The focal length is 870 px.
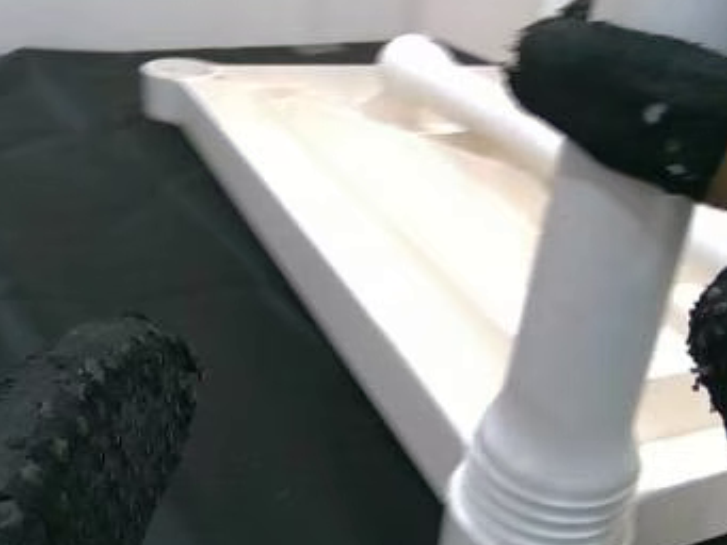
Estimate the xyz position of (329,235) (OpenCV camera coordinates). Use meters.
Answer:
(-0.016, -0.018, 0.412)

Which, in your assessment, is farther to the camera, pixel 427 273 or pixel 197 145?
pixel 197 145

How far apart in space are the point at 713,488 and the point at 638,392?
83 millimetres

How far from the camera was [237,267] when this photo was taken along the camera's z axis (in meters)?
0.443

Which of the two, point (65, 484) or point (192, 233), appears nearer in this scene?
point (65, 484)

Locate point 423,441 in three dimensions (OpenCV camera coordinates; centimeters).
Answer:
(2.2, 6.2, 31.7)

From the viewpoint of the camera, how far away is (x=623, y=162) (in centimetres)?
19.3

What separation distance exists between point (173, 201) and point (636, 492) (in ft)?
1.051

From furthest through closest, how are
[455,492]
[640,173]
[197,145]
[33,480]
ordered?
[197,145]
[455,492]
[640,173]
[33,480]

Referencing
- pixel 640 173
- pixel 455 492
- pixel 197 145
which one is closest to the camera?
pixel 640 173

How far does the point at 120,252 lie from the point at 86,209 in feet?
0.172

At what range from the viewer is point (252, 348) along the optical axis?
0.380m

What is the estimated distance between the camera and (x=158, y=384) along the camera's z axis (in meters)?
0.092

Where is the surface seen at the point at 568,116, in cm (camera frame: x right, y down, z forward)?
(4.6, -3.6, 19.5)

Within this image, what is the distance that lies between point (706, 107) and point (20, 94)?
22.43 inches

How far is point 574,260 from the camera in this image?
21.8 centimetres

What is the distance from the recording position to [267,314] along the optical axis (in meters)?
0.407

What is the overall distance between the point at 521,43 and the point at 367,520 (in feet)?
0.574

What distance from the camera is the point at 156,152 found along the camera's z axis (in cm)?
56.7

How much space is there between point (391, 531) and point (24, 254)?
239 mm

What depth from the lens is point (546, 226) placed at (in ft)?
0.743

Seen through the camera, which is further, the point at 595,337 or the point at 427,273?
the point at 427,273

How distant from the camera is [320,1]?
90.5cm
